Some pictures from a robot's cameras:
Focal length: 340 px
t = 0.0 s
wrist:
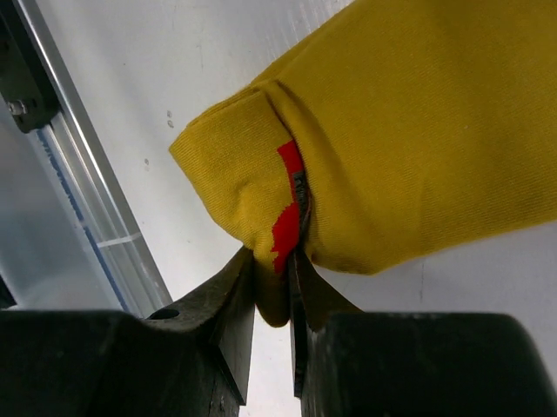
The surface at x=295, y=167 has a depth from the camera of 122 mm.
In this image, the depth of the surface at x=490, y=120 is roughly 91 mm.
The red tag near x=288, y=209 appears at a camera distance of 122 mm.
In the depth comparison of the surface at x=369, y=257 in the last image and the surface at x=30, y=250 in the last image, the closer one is the surface at x=369, y=257 in the last image.
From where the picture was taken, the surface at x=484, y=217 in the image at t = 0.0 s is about 100 mm away.
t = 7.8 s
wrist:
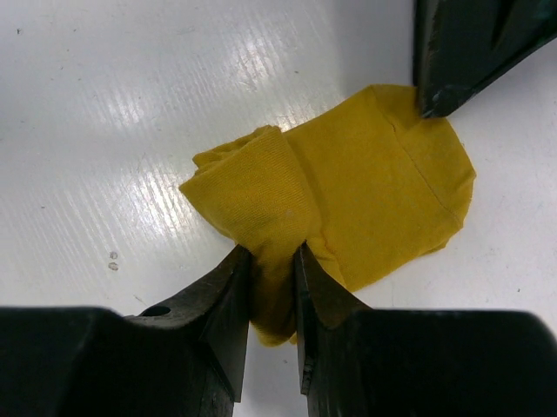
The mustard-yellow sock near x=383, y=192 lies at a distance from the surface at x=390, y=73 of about 60 mm.
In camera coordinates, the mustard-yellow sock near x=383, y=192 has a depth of 161 mm.
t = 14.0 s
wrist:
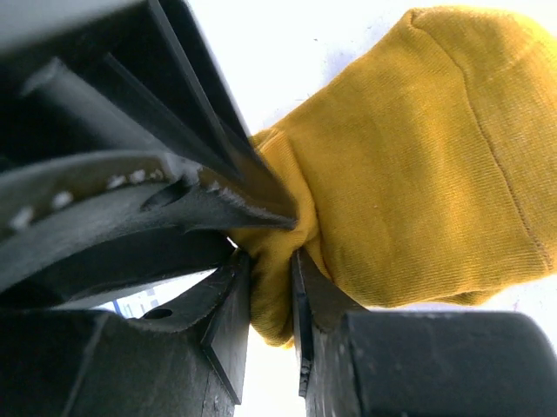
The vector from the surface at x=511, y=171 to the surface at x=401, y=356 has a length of 71 mm.
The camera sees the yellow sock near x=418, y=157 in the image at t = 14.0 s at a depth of 98 mm.
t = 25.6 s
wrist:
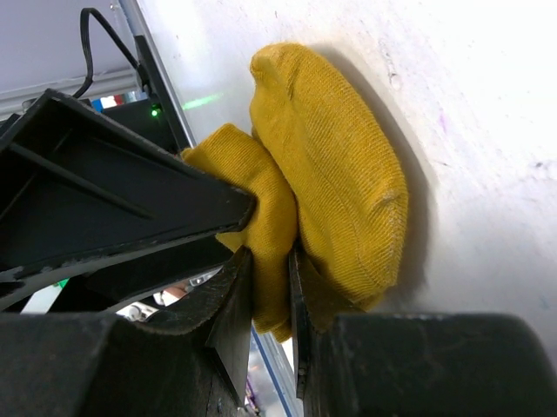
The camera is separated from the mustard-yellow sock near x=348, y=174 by 83 mm.
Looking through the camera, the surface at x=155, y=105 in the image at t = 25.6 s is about 355 mm away.
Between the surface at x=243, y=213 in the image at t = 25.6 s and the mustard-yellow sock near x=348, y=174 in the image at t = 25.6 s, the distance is 55 mm.
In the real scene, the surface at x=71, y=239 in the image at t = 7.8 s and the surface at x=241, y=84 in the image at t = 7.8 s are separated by 110 mm, point to point.
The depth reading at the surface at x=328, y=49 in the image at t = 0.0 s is 108 mm.
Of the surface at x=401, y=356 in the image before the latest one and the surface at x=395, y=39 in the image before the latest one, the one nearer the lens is the surface at x=401, y=356 in the image before the latest one.
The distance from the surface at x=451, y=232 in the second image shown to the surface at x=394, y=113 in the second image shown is 62 mm.
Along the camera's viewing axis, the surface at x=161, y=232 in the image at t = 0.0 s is 228 mm out.
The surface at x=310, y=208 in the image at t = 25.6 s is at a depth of 108 mm.
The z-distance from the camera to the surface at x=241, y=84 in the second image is 165 mm.
